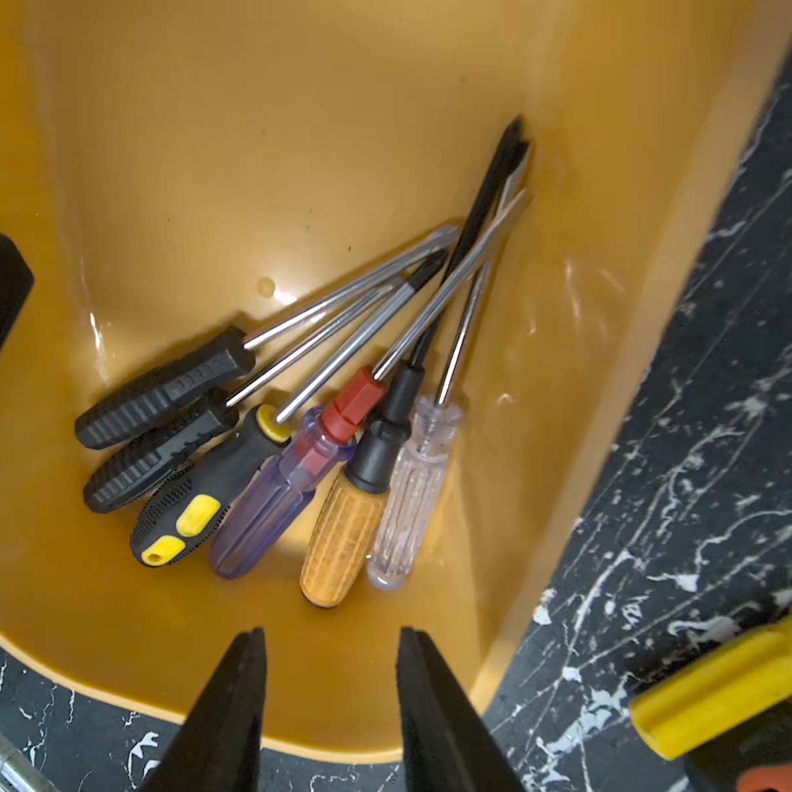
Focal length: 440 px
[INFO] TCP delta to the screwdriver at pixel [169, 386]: left: 0.057 m / up: 0.025 m / forward: 0.074 m
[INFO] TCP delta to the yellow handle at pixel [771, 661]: right: 0.135 m / down: 0.040 m / forward: 0.028 m
